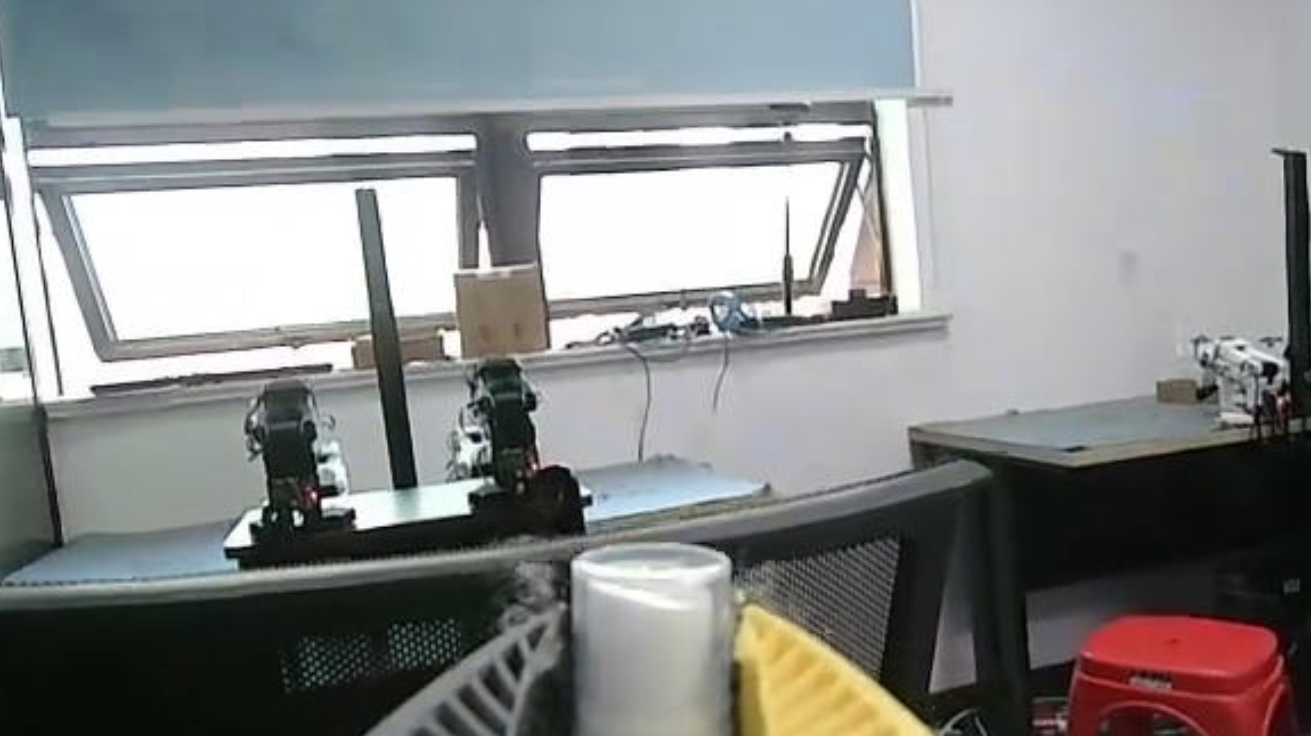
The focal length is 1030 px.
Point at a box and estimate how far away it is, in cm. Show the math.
Position in the image: (500, 301)
Opposite edges: (456, 316), (545, 306)
Size in the image = √((545 − 456)² + (316 − 306)²) = 90 px
Physical size ≈ 15.8 cm
Depth = focal length × physical size / size in the image = 1030 × 15.8 / 90 = 180.8 cm
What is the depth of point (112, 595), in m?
0.414
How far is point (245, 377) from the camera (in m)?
1.810
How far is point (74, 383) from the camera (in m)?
1.741
